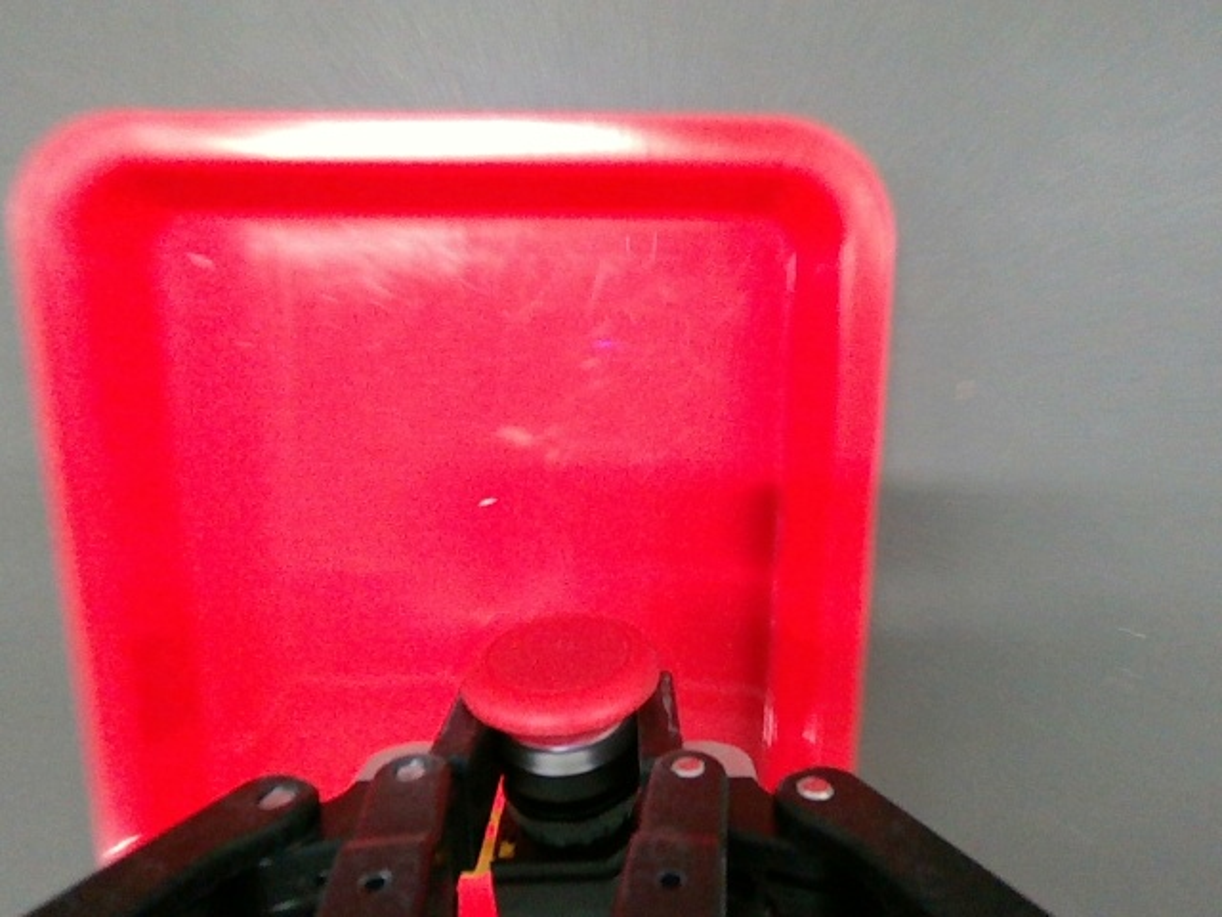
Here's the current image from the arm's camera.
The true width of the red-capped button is 1.5 in.
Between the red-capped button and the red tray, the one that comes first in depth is the red-capped button.
